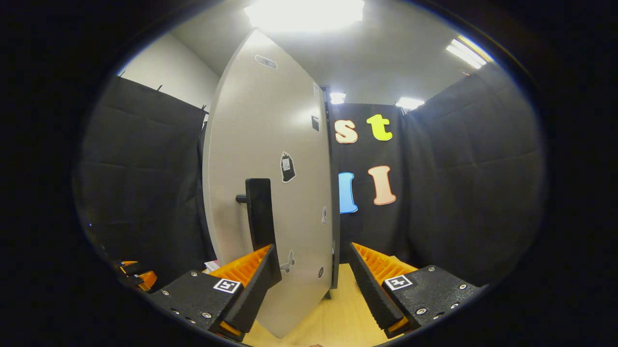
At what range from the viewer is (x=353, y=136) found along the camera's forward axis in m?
1.005

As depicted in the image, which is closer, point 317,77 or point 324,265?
point 324,265

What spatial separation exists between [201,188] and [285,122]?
38.61 inches

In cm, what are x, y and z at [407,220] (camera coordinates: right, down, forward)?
(62.5, 31.8, 82.1)

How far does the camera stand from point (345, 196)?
911 millimetres

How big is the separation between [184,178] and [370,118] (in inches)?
56.55

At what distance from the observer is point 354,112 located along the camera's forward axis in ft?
3.467

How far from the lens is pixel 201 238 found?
0.799 meters

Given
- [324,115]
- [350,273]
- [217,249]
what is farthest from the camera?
[350,273]

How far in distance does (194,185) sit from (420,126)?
161.7 centimetres

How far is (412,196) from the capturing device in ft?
2.696

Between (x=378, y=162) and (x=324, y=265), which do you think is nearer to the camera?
(x=324, y=265)

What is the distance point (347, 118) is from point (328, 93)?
2.285 ft

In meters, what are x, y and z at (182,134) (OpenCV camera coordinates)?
(-0.981, -0.373, 0.842)

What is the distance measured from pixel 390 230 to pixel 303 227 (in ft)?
2.693

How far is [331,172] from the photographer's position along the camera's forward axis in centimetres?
39.9

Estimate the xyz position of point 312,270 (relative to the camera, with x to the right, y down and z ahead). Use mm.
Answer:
(5, 224, 271)

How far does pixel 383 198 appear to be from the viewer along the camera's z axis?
88.0 cm

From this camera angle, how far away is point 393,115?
101.2cm

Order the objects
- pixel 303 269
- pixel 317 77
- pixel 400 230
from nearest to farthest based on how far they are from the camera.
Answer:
1. pixel 303 269
2. pixel 400 230
3. pixel 317 77

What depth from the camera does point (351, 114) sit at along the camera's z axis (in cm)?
105.3

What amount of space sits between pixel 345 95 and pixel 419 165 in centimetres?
226.2

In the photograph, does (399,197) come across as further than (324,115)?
Yes
